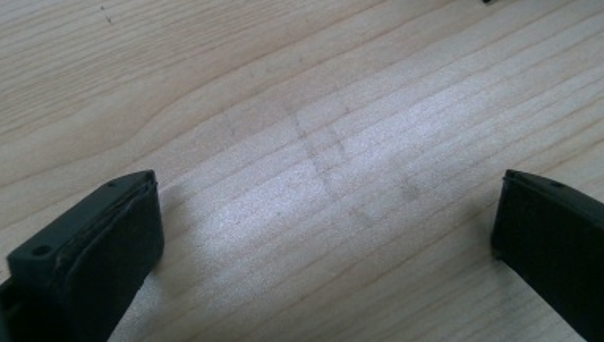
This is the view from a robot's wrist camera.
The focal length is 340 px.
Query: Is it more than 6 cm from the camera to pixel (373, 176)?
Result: yes
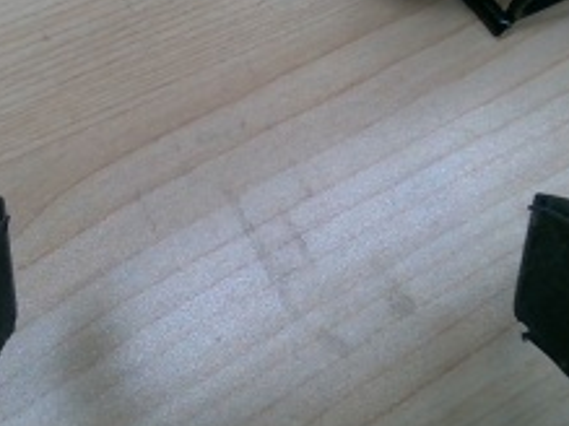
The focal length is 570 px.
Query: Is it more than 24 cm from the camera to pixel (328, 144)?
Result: no
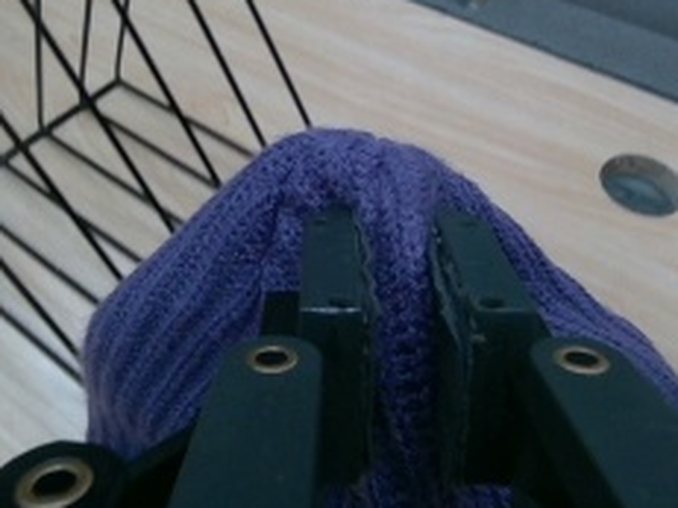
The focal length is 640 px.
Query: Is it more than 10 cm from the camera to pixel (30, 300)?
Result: yes
